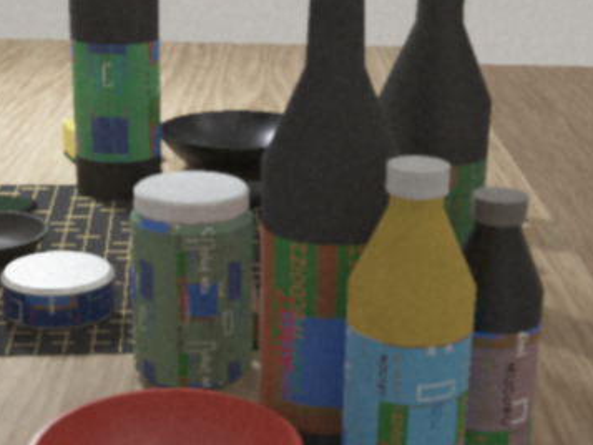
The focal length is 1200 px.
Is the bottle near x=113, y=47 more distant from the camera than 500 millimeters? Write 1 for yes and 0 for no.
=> 1
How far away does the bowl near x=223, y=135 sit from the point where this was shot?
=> 1377 millimeters
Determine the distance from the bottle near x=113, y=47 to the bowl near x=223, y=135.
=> 255 millimeters
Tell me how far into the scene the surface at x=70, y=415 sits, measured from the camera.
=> 647 millimeters
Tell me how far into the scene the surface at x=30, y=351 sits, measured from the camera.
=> 848 millimeters
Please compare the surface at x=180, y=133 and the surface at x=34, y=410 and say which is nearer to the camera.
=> the surface at x=34, y=410
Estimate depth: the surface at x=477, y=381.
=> 647 millimeters
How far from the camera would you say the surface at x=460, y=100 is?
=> 769 millimeters
